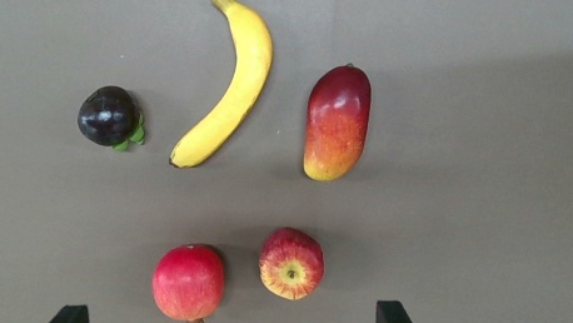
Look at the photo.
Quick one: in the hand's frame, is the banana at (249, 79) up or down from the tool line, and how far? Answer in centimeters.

8.5 up

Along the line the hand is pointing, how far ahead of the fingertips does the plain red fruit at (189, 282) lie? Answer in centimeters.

32.5

